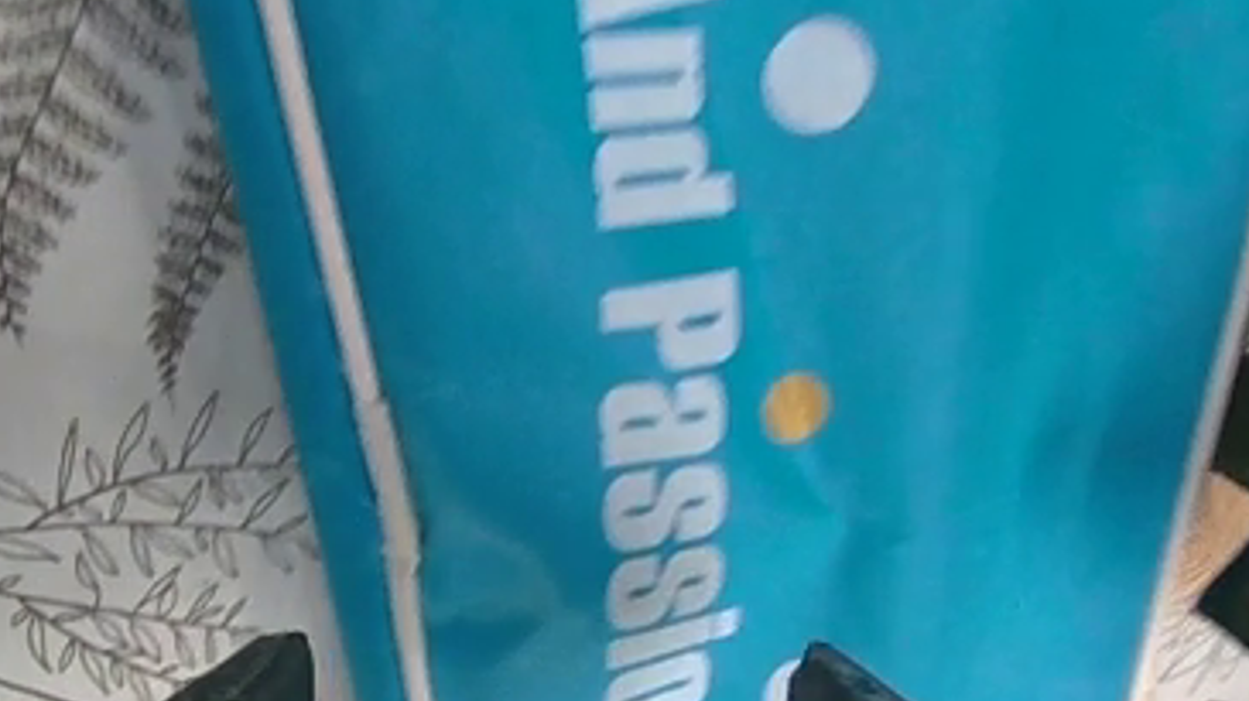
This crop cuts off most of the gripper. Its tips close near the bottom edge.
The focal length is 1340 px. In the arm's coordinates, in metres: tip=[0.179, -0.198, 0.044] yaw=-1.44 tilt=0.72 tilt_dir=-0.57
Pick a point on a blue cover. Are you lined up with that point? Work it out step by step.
Blue cover: at (795, 42)
Going straight down, the gripper lands at: (510, 644)
Error right in the picture ≈ 0.032 m
Error up in the picture ≈ 0.066 m
Picture right, in the arm's axes = (cos(yaw), sin(yaw)) = (cos(-1.44), sin(-1.44)) = (0.130, -0.991)
Picture up, in the arm's axes = (-sin(yaw), cos(yaw)) = (0.991, 0.130)
Move = error right × picture right + error up × picture up = 0.032 × (0.130, -0.991) + 0.066 × (0.991, 0.130) = (0.070, -0.023) m
Target = tip + move = (0.179, -0.198) + (0.070, -0.023) = (0.249, -0.221) m
Length of the move = √(0.070² + (-0.023)²) = 0.074 m
Lined up (within 0.02 m)? 0.074 ≥ 0.02, so no
